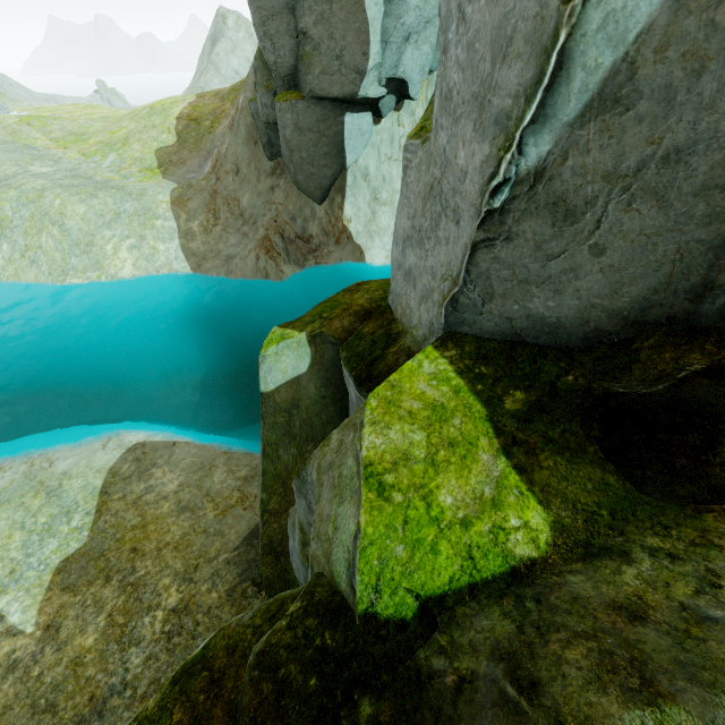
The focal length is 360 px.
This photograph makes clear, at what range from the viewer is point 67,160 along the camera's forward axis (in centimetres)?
2755

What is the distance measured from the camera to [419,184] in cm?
525

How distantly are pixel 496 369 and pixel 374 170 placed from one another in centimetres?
2073

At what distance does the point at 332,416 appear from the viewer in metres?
7.77

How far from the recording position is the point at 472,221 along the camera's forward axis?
3500 mm

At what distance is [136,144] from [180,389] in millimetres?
21613

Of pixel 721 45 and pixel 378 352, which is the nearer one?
pixel 721 45

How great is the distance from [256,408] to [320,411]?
1420 cm

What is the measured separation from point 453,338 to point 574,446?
1692 mm

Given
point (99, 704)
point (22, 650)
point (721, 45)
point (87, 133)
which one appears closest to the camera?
point (721, 45)

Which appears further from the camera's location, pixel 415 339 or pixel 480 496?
pixel 415 339

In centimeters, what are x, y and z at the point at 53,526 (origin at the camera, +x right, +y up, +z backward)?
(-865, -459, -1016)

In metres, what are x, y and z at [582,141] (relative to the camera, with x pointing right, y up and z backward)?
(1.64, 1.65, -2.69)

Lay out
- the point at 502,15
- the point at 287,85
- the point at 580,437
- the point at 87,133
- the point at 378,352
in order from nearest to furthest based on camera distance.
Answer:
the point at 502,15, the point at 580,437, the point at 378,352, the point at 287,85, the point at 87,133

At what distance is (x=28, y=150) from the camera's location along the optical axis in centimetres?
2756

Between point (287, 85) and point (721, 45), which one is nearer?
point (721, 45)

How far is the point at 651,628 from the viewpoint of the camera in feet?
6.69

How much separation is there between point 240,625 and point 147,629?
713 cm

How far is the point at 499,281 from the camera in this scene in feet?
12.4

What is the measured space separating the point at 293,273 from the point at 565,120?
65.8 feet

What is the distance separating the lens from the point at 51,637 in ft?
27.0

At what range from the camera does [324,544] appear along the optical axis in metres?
3.35

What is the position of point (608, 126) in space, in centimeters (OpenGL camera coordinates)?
(175, 168, -258)
